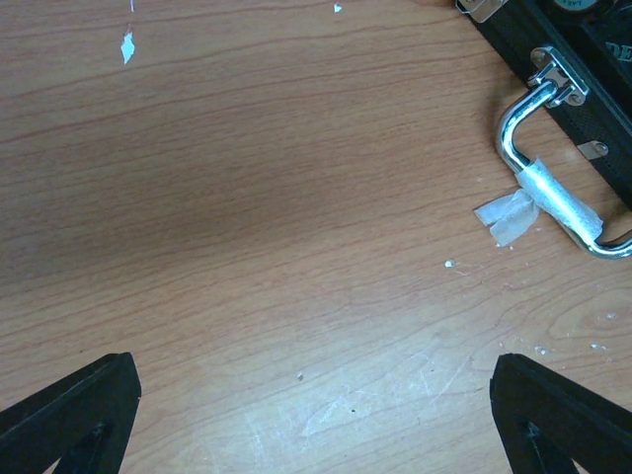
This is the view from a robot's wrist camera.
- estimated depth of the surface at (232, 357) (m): 0.181
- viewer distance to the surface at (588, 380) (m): 0.215
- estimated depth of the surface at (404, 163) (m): 0.195
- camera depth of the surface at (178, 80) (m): 0.176
